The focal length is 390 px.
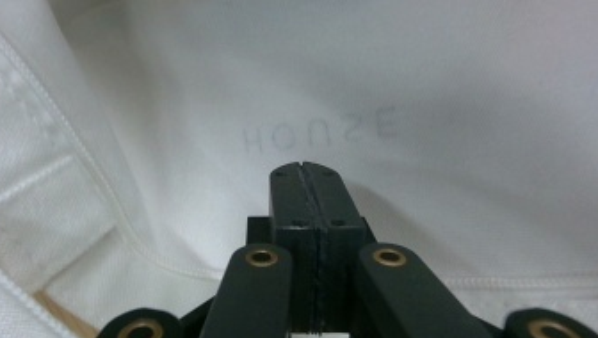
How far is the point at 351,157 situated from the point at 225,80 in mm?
59

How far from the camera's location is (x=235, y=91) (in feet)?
0.500

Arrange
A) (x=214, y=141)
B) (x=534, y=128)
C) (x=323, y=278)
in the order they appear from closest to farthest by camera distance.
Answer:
1. (x=323, y=278)
2. (x=534, y=128)
3. (x=214, y=141)

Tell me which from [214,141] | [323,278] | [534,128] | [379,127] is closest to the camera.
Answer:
[323,278]

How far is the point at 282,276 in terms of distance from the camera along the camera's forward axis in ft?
0.214

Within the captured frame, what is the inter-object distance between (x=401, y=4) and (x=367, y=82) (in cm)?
2.5

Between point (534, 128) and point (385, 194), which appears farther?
point (385, 194)

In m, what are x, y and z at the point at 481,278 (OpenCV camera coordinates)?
(0.057, 0.034, 0.125)

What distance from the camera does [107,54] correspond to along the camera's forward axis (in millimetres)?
162

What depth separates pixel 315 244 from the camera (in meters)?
0.079

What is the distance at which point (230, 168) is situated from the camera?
0.155m

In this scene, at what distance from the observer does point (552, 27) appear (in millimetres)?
128

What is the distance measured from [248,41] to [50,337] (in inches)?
4.54

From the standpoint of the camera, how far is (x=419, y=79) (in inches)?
4.81

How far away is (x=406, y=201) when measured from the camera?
0.439 ft

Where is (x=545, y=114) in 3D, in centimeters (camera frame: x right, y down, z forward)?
(6.7, -1.5, 11.1)

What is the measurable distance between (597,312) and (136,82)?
0.176m

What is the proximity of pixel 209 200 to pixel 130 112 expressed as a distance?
0.052 metres

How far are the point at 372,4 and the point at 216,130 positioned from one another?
0.248 ft

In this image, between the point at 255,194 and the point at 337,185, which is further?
the point at 255,194

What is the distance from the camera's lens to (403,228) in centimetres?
13.3

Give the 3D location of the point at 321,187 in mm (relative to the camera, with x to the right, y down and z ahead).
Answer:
(5, 5, 97)

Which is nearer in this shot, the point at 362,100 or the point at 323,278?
the point at 323,278
